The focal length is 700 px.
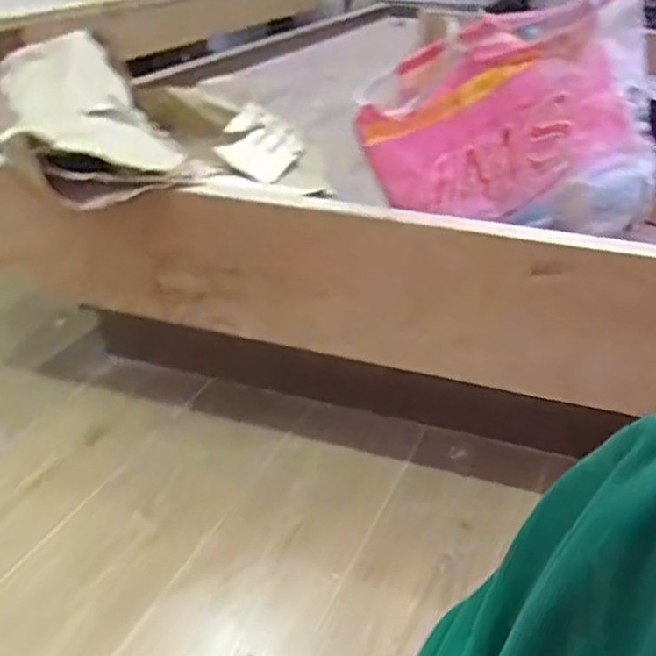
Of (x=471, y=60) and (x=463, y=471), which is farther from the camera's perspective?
(x=463, y=471)

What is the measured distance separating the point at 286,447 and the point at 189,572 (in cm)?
25.6

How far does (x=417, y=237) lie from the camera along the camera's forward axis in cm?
83.1

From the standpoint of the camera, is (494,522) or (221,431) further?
(221,431)

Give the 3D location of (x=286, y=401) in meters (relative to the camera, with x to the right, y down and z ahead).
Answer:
(-0.074, 0.135, 1.270)

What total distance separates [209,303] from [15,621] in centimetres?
47.1

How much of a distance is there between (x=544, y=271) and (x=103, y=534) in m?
0.661

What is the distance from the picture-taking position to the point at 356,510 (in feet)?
3.216

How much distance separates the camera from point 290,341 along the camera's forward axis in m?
0.977

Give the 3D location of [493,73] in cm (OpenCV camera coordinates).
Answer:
(19.8, -29.9, 87.0)

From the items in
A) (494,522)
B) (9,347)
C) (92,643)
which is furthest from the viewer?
(9,347)

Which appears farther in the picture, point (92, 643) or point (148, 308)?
point (148, 308)

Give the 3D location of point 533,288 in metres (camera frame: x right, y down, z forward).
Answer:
(0.235, -0.044, 0.799)

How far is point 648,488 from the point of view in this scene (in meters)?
0.188

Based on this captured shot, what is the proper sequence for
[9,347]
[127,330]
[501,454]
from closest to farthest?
[501,454], [127,330], [9,347]

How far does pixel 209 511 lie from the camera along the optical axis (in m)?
0.976

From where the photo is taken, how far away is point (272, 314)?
38.09 inches

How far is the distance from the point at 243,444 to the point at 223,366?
255mm

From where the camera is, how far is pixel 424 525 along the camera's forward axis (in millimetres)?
974

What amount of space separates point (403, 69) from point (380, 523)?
22.97 inches

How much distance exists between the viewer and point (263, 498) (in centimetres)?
98.5

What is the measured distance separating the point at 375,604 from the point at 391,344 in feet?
1.120

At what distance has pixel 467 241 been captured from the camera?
0.810m
